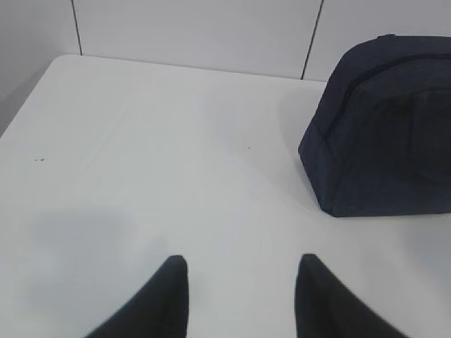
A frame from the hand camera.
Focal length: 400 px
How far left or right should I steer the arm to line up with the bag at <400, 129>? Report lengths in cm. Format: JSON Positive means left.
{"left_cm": -14.8}
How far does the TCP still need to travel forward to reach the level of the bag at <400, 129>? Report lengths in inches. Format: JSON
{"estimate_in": 10.2}
